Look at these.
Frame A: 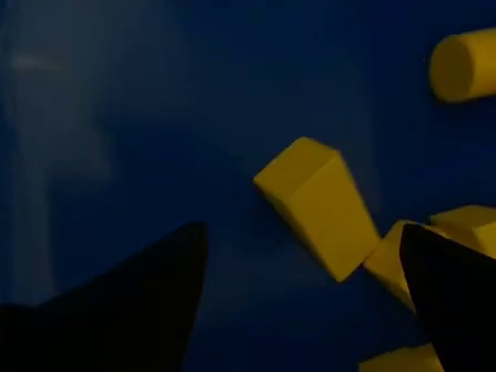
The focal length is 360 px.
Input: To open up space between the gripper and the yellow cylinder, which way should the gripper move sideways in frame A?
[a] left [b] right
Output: [a] left
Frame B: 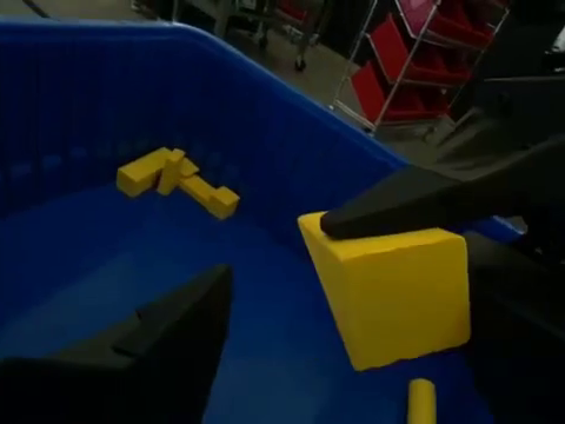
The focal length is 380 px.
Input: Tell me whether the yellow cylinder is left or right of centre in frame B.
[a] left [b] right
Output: [b] right
